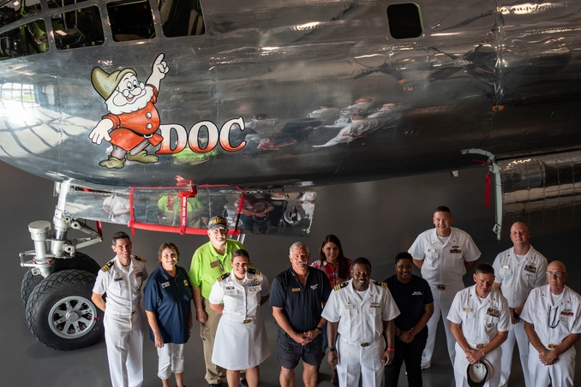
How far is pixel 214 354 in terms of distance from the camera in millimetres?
7663

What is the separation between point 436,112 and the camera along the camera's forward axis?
859cm

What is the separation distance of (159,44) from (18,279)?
4320mm

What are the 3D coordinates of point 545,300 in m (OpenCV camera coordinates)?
(2.23, 0.94, 7.05)

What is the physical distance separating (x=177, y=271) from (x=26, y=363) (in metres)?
2.29

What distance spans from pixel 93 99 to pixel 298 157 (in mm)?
2135

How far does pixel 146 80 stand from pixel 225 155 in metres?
1.09

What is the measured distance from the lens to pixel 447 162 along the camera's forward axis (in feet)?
30.5

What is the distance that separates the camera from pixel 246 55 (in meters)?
8.16

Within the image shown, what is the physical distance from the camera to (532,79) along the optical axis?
8.64 m

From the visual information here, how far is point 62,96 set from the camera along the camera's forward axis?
8.09 m

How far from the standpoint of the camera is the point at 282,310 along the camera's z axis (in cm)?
745

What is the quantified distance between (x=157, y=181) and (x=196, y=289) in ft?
4.52

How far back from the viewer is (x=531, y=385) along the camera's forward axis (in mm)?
7383

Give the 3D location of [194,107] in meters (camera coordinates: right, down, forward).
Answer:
(-0.95, -0.85, 8.18)

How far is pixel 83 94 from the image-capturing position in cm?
808

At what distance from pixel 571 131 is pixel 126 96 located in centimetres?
490

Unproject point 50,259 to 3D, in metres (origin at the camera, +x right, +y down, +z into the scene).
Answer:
(-2.64, 0.74, 9.21)
